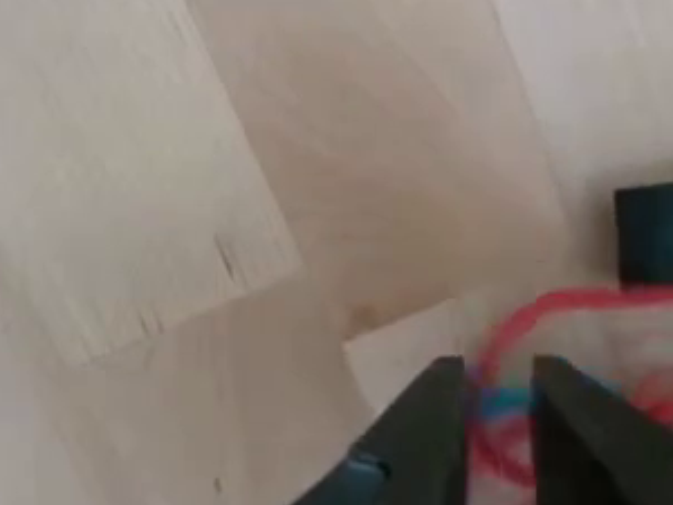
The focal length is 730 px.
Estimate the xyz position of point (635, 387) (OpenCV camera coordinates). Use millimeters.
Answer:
(58, 26, 134)

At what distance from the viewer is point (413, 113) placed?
0.128 metres

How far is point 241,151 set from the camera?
0.131m

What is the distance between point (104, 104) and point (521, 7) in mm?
73

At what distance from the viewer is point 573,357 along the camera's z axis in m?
0.134

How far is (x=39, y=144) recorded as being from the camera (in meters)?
0.132

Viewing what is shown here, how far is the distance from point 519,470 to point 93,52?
0.106m

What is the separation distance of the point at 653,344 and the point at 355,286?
0.058m

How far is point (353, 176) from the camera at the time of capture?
0.130 metres

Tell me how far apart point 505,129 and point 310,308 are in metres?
0.048

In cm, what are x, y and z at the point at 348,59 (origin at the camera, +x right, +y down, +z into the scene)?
(0.2, -3.3, 12.7)

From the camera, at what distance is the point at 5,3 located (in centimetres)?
12.8

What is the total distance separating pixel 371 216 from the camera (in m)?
0.132

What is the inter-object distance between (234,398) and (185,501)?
24 mm

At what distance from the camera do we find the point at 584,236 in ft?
0.427

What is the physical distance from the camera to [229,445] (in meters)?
0.142

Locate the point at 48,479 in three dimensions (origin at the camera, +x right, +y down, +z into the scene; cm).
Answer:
(-5.4, 4.3, 14.5)

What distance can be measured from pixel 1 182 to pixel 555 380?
0.100 m
